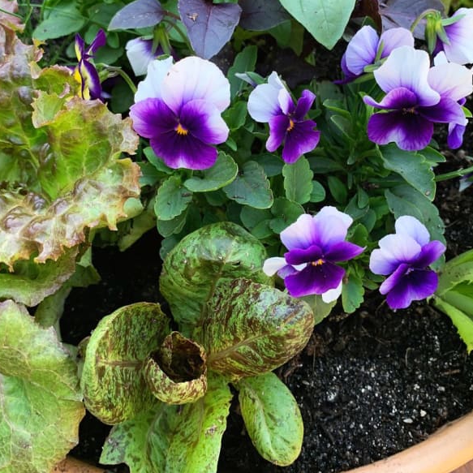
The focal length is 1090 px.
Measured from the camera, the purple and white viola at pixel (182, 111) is 19.9 inches away.
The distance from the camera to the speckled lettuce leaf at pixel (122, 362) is 20.1 inches.
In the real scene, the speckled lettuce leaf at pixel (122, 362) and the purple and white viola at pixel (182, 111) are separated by 4.8 inches, point to point.
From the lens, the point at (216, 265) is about 20.4 inches away.
